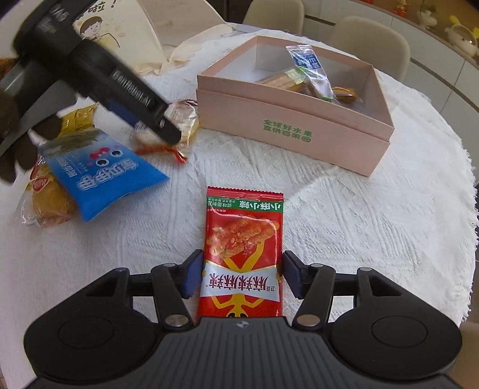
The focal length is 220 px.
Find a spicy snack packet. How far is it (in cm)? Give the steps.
Pixel: (243, 243)
Endpoints: (204, 252), (281, 253)
Apparent size = √((281 - 204)² + (253 - 252)²) = 77 px
True size ≈ 4.6 cm
Distance = focal length × true size / apparent size = 220 × 4.6 / 77 = 13.1 cm
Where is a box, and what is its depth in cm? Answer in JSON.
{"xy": [351, 139], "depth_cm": 18.4}
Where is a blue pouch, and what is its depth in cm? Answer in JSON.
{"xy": [98, 171], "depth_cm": 16.4}
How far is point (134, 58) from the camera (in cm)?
32.2
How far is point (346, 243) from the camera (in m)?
0.167
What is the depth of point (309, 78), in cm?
26.6
